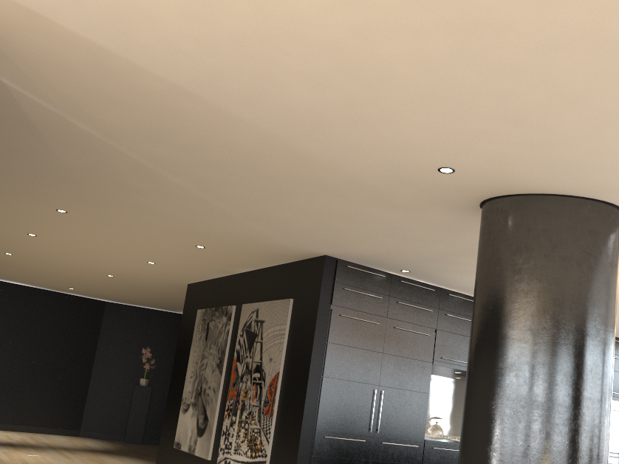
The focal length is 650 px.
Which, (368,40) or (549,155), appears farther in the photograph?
(549,155)

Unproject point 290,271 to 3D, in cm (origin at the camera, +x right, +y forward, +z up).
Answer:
(-20, 711, -43)

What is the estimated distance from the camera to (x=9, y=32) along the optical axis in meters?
3.12

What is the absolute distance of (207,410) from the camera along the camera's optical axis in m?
7.96

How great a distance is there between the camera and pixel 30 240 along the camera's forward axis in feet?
26.6

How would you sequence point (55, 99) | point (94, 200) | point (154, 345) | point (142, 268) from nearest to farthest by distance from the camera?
point (55, 99)
point (94, 200)
point (142, 268)
point (154, 345)

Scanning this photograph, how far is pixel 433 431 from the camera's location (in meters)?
7.85

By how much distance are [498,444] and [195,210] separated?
318 cm

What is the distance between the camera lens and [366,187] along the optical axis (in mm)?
4461

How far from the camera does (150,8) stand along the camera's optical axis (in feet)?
9.03

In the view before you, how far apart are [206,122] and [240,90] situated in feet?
1.72

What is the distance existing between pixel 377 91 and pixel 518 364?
1875mm

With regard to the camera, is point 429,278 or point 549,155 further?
point 429,278

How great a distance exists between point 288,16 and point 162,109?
1.29 metres

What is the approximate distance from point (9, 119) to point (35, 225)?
10.6ft

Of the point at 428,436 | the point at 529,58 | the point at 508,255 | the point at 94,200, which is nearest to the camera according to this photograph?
the point at 529,58

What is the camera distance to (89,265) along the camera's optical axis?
30.5ft

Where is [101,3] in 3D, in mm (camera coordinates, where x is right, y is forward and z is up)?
(-845, 2770, 928)

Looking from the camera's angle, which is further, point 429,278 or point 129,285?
point 129,285

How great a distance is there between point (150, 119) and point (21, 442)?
8.71 meters

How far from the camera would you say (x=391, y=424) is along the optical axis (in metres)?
6.67

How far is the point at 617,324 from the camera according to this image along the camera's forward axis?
316 inches

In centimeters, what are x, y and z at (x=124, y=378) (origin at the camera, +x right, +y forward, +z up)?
(-376, 1322, -299)
